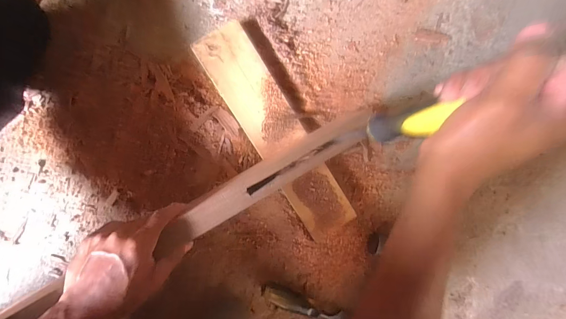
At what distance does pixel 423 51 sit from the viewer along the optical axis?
1.756 ft

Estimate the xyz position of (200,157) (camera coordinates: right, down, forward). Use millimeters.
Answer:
(-130, -3, 469)

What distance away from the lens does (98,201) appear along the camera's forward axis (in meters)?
0.449

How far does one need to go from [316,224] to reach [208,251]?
0.182m

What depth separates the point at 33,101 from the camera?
0.426m

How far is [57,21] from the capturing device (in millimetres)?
428

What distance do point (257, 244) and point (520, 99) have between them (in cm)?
40.4

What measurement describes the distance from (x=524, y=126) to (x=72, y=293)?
16.09 inches

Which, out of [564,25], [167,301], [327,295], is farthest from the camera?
[564,25]

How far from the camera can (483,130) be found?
20.6 cm

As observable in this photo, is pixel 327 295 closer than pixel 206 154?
No

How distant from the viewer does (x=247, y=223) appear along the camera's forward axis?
493mm

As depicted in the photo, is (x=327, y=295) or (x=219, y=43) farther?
(x=327, y=295)

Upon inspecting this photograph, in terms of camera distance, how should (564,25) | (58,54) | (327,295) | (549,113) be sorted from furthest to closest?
(564,25), (327,295), (58,54), (549,113)

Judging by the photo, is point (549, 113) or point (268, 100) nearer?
point (549, 113)

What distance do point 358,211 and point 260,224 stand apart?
17.4cm

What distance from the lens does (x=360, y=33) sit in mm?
513

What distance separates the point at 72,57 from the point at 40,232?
0.263 m

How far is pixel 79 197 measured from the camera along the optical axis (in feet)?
1.462

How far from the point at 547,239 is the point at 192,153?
698mm

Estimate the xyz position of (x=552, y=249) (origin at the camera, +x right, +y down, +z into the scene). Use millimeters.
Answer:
(537, 179, 605)

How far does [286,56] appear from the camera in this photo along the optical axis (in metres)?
0.483

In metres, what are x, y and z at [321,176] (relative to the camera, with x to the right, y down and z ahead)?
(0.061, 0.028, 0.482)
